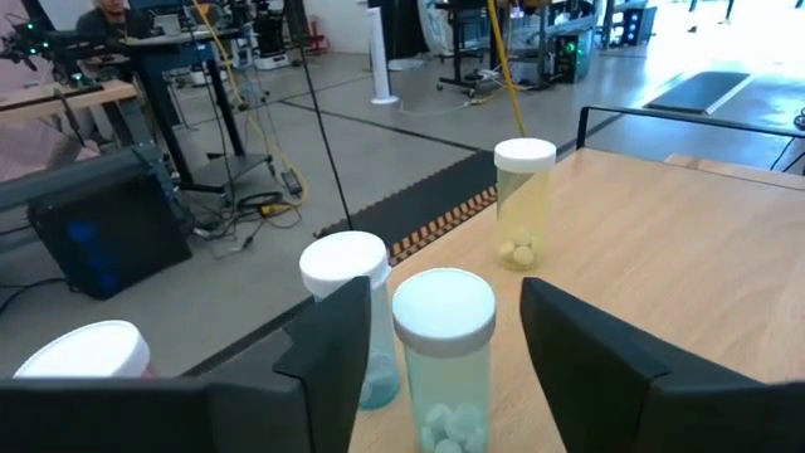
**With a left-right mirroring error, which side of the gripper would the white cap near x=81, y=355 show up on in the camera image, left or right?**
Right.

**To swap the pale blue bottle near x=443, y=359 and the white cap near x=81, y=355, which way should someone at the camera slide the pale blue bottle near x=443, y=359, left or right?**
Left.

